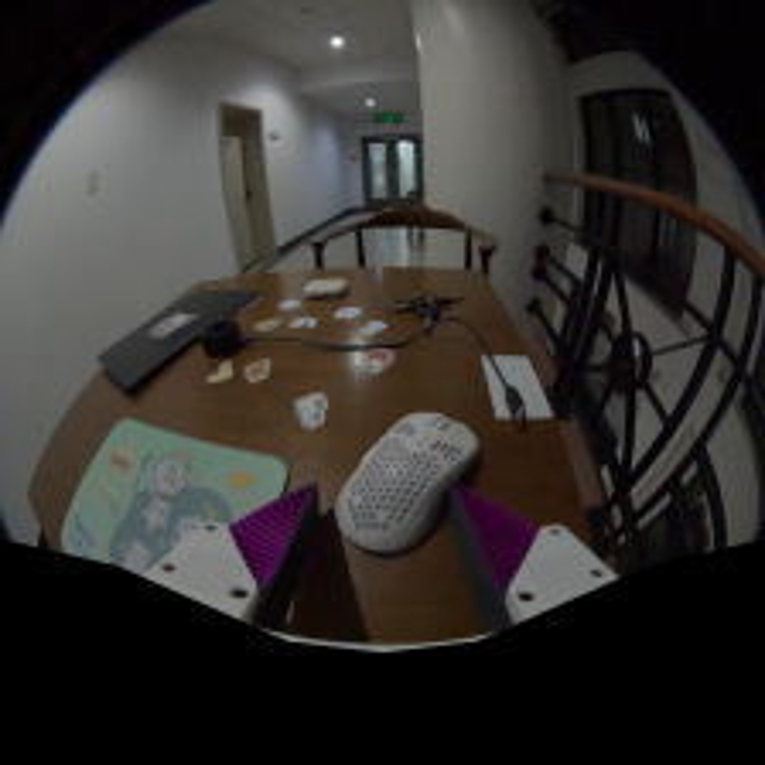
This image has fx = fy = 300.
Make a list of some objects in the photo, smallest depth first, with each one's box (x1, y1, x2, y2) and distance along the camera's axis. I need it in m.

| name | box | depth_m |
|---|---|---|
| white computer mouse | [335, 413, 478, 553] | 0.172 |
| black cable | [242, 318, 526, 427] | 0.260 |
| paper sticker | [294, 393, 328, 430] | 0.275 |
| white paper card | [482, 355, 553, 420] | 0.314 |
| paper sticker | [362, 348, 396, 376] | 0.331 |
| paper sticker | [242, 359, 270, 382] | 0.331 |
| paper sticker | [208, 362, 232, 382] | 0.334 |
| black laptop | [99, 290, 263, 393] | 0.350 |
| paper sticker | [147, 314, 198, 338] | 0.437 |
| wooden chair | [311, 195, 499, 277] | 1.097 |

